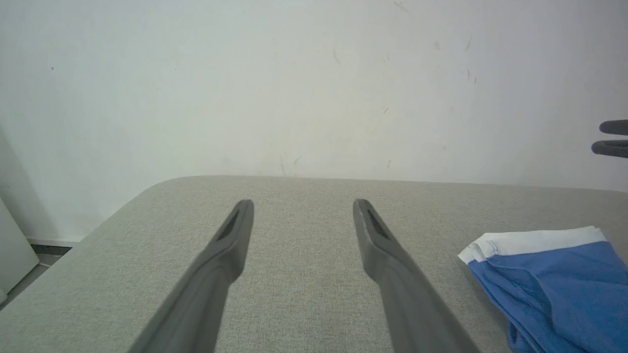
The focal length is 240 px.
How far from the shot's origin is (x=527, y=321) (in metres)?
0.18

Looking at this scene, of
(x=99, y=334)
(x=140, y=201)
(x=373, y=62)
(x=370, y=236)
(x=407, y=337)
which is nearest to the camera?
(x=407, y=337)

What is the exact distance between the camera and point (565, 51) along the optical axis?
0.49 meters

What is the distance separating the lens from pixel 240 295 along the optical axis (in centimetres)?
23.7

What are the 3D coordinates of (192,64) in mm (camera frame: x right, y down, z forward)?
(-271, -251, 547)

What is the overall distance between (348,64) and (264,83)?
19.1cm

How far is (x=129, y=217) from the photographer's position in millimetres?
386

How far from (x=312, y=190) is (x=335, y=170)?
0.21 m

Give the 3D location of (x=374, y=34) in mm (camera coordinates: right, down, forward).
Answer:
(122, -289, 505)

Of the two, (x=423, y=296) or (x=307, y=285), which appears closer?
(x=423, y=296)

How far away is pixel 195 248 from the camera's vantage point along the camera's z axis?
30.0 cm

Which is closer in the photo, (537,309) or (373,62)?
(537,309)

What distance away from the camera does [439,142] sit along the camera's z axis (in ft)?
1.96

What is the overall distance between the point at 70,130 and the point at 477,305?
939mm

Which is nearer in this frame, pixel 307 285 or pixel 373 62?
pixel 307 285

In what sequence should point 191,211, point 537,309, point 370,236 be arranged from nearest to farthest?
point 370,236 → point 537,309 → point 191,211

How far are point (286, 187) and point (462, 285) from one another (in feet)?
1.01

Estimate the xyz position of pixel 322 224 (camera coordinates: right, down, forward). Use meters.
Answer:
(0.011, 0.067, 0.340)

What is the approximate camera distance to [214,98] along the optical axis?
577mm

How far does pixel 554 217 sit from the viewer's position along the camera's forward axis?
0.37m

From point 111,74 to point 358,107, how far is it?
1.911 feet

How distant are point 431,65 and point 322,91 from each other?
23.6 cm

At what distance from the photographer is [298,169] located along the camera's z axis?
647 millimetres
